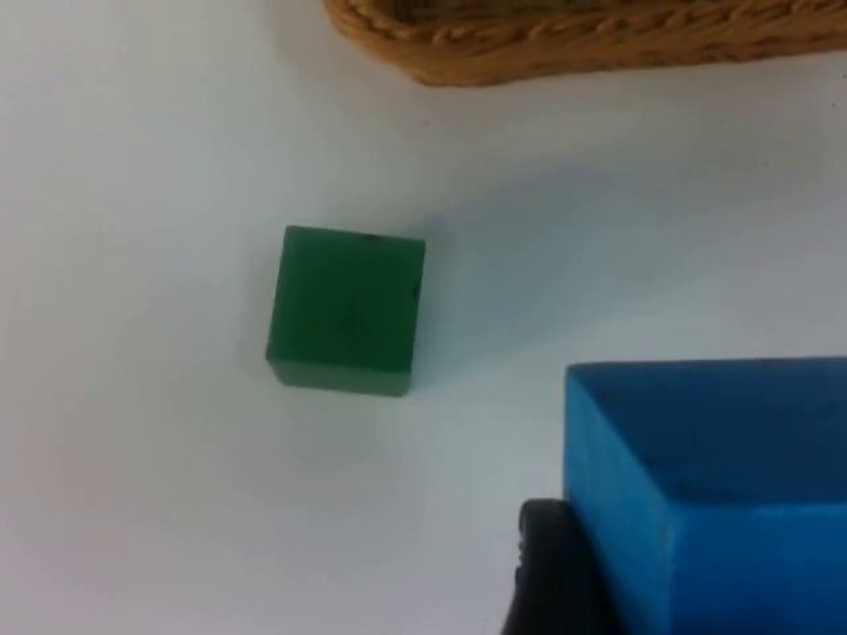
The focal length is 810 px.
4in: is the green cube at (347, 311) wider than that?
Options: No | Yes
No
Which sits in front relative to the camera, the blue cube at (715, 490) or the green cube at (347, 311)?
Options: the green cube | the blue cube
the blue cube
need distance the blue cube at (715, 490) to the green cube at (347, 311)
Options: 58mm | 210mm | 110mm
210mm
